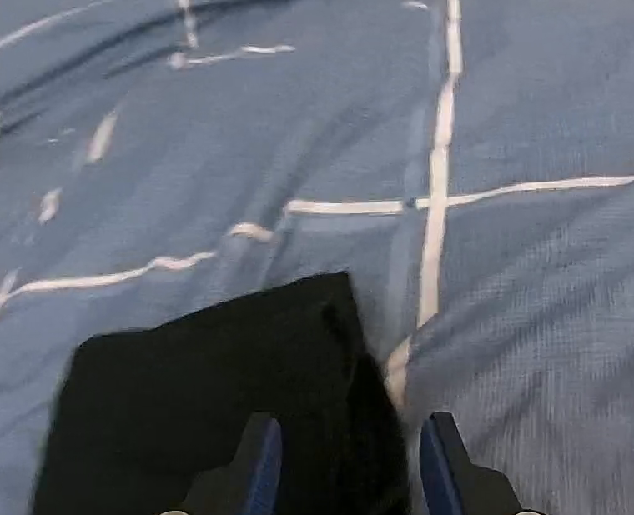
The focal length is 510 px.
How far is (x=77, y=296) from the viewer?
0.299m

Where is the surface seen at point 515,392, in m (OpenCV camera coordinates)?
(0.071, 0.048, 0.170)

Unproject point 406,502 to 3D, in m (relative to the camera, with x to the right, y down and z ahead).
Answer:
(0.024, 0.066, 0.126)

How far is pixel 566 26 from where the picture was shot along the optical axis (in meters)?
0.321

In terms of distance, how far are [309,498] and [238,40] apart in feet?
1.586

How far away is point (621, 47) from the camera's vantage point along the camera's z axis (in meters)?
0.283

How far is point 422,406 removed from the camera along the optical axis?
0.178 metres

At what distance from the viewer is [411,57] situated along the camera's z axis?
0.342 metres

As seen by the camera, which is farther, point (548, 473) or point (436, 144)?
point (436, 144)

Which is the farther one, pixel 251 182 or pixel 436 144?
pixel 251 182

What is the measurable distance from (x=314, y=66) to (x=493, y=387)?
28.5cm

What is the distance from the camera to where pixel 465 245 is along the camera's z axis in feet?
0.753

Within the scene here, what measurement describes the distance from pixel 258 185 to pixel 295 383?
16.0 cm

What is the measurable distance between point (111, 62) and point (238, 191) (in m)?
0.428

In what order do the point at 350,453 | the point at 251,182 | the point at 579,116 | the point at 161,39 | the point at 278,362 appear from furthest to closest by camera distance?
the point at 161,39 → the point at 251,182 → the point at 579,116 → the point at 278,362 → the point at 350,453

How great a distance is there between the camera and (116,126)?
44.0 centimetres

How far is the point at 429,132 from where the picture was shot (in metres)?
0.280

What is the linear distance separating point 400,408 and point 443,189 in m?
0.123

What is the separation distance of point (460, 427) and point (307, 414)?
0.192ft

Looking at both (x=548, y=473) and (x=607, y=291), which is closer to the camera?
(x=548, y=473)

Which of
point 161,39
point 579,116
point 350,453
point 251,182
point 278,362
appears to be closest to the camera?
point 350,453

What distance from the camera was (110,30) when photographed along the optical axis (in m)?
0.584

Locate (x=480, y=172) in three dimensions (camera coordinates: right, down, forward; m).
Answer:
(0.085, -0.045, 0.256)
